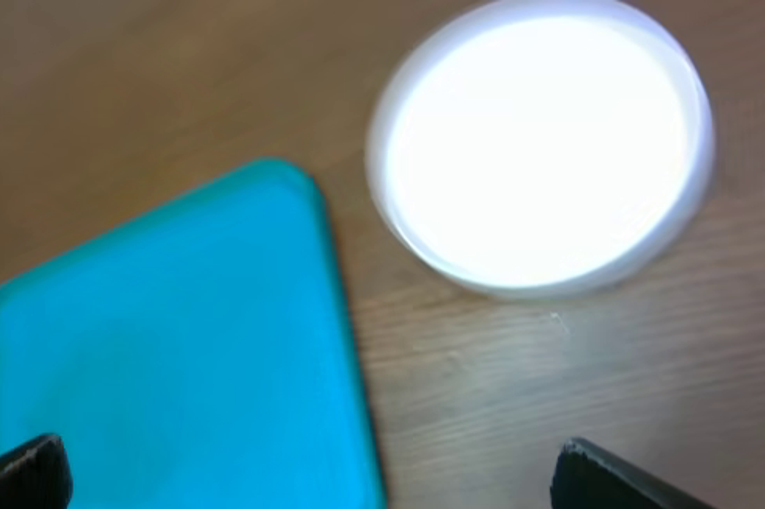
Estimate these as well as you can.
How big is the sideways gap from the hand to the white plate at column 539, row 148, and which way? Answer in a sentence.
The arm's lateral step to align the jaws with the white plate is 5.7 inches right.
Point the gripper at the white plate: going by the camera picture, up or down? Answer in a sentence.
In the camera picture, the vertical way to aim at the white plate is up.
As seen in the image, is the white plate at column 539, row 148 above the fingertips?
Yes.
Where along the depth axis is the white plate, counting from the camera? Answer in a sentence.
The depth at the white plate is 12.5 inches.
